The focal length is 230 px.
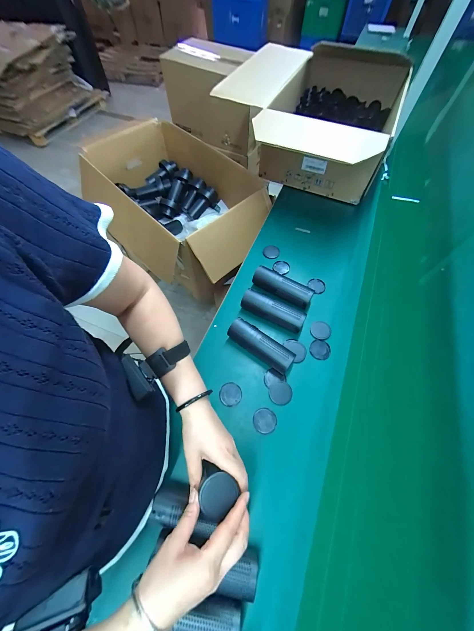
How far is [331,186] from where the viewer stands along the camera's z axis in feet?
2.72

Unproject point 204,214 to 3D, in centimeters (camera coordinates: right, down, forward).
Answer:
(-14.6, -46.0, 103.9)

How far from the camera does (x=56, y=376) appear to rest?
153mm

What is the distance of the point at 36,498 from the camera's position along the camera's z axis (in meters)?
0.14

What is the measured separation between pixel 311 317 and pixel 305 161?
1.799 ft

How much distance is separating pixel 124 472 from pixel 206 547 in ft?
0.40

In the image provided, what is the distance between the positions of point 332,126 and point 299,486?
927mm

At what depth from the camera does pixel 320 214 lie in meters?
0.80

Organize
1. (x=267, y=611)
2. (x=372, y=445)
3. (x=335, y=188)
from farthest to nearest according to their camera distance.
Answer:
1. (x=335, y=188)
2. (x=372, y=445)
3. (x=267, y=611)

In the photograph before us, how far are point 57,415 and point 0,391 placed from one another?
3.5 cm

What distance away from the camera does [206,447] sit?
1.033ft

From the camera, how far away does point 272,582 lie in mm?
380

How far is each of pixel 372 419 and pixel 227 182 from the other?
1.17 metres

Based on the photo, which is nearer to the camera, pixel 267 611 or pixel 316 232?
pixel 267 611

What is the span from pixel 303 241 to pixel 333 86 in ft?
2.81

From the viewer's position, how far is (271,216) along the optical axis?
0.79m

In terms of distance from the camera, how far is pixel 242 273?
2.227ft

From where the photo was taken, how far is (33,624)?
8.63 inches

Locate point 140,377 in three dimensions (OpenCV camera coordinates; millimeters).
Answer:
(-144, 93, 340)

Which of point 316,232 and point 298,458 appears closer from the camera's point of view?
point 298,458

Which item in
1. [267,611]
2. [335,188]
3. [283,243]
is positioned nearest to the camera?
[267,611]

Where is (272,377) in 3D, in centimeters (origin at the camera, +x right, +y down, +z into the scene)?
(8.3, 14.6, 53.2)

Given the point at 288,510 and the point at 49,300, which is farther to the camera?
the point at 288,510
